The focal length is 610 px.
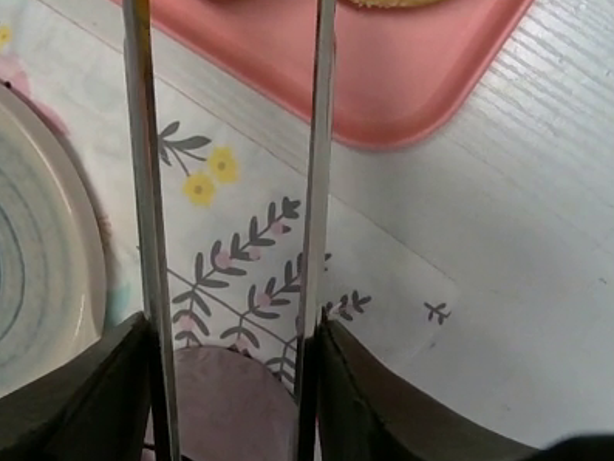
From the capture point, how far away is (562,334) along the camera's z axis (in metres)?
0.24

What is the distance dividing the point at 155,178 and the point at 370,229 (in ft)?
0.30

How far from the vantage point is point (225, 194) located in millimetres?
251

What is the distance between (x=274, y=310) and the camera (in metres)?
0.26

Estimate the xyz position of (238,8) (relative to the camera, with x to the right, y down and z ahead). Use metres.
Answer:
(-0.026, -0.083, 0.230)

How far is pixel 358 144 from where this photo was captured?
237mm

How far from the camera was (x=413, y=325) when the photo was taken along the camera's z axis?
253 mm

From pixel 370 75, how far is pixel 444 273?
8.2 centimetres

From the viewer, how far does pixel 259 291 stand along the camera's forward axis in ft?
0.85

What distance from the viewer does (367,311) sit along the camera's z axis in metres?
0.25

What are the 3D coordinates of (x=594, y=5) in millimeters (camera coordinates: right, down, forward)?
(97, -76, 215)

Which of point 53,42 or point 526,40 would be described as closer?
point 526,40

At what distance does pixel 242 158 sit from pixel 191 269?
5.4cm

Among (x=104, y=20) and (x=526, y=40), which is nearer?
(x=526, y=40)

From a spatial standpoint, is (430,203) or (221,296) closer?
(430,203)

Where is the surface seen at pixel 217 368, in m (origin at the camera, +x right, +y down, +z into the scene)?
(-0.038, 0.058, 0.250)

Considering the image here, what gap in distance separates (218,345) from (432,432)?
0.651 feet

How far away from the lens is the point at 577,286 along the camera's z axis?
239 millimetres

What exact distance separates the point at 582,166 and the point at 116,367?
187mm

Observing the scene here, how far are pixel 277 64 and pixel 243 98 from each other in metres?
0.02

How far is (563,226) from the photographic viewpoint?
0.769 ft
